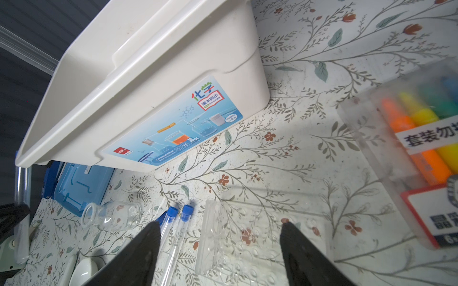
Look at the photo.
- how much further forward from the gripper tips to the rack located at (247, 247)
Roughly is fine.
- The rack located at (247, 247) lies ahead of the gripper tips, along the gripper axis, by 0.06 m.
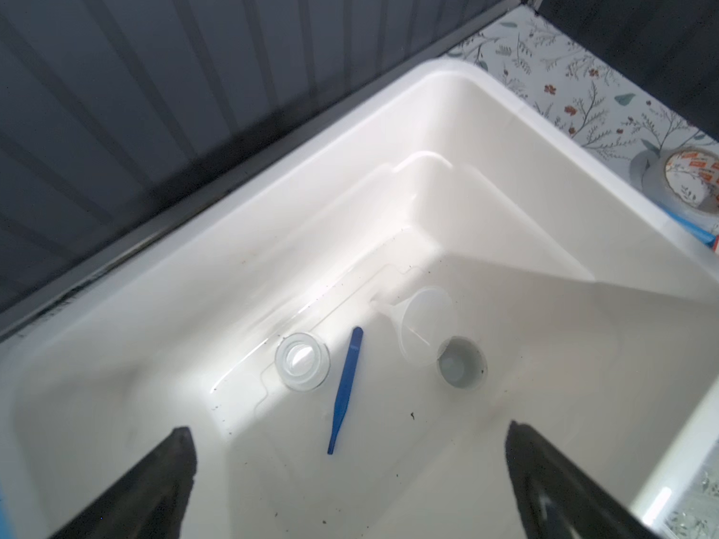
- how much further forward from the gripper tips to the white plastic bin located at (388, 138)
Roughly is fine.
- The white plastic bin located at (388, 138) lies ahead of the gripper tips, along the gripper axis, by 0.18 m.
